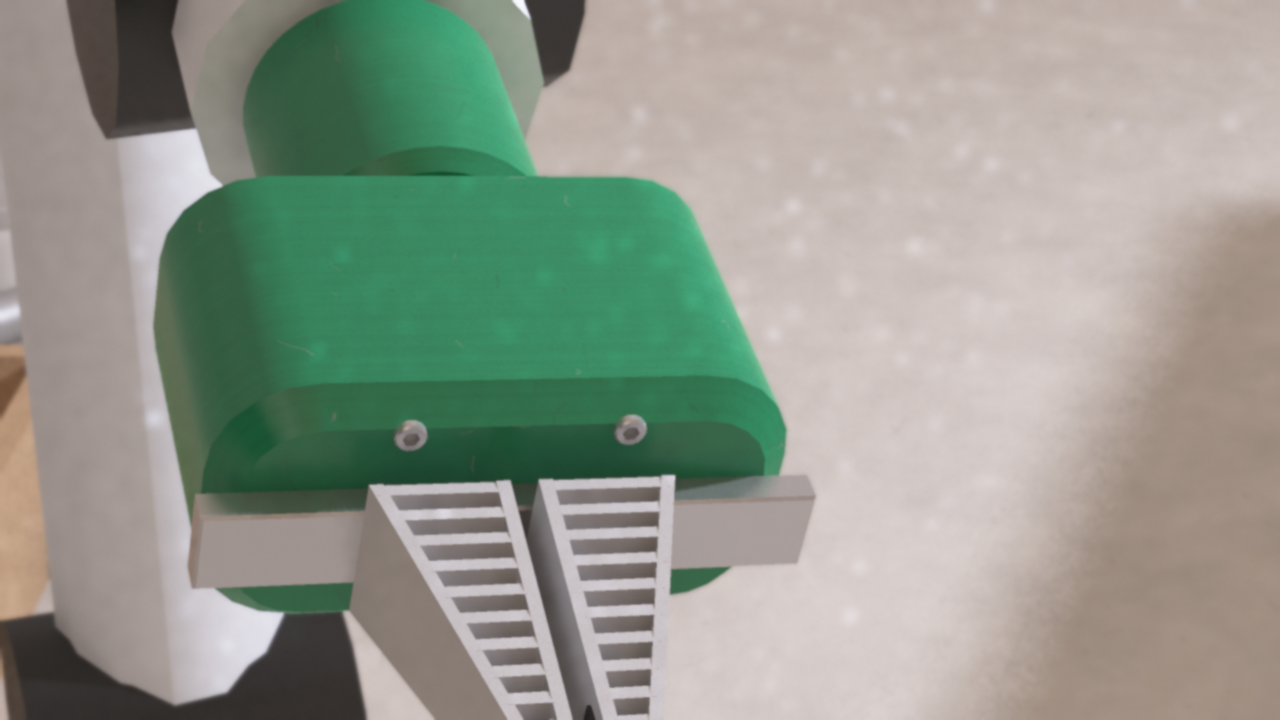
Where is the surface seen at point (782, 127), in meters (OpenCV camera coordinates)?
(0.088, -0.143, 1.809)

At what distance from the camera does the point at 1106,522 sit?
50.65 inches

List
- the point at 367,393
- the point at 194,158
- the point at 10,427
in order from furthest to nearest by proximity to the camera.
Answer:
the point at 10,427
the point at 194,158
the point at 367,393

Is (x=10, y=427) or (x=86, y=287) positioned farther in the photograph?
(x=10, y=427)

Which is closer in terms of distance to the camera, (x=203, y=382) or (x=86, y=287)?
(x=203, y=382)

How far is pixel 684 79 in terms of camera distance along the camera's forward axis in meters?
1.905

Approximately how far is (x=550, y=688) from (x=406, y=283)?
76mm

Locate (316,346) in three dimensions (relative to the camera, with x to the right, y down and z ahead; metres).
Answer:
(-0.048, -0.002, 0.437)

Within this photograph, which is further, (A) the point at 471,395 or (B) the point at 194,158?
(B) the point at 194,158

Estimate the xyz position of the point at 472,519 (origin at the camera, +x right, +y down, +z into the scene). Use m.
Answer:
(-0.025, 0.023, 0.430)

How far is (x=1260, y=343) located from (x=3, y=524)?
0.642 meters

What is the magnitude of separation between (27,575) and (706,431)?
2.689 ft

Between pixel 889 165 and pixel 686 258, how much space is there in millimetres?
1276

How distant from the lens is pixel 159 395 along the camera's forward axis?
0.772 meters

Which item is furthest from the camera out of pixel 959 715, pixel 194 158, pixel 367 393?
pixel 959 715

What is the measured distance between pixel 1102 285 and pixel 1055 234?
0.263 feet

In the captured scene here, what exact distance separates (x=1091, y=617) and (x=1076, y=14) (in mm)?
897

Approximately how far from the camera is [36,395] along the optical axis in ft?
2.585

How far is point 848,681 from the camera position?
1.160 meters

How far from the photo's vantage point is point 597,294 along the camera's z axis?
460 mm

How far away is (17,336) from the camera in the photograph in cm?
150.2

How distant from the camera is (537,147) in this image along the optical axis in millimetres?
1783

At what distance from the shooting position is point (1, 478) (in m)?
1.179
